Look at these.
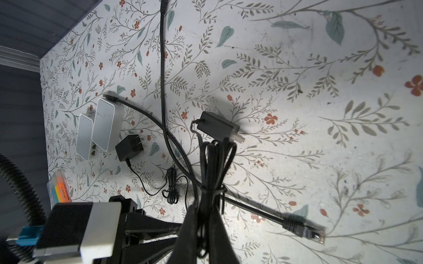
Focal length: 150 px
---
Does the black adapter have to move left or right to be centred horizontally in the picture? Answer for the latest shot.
right

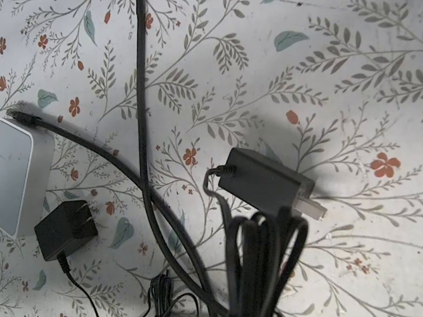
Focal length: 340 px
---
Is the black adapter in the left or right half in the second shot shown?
left

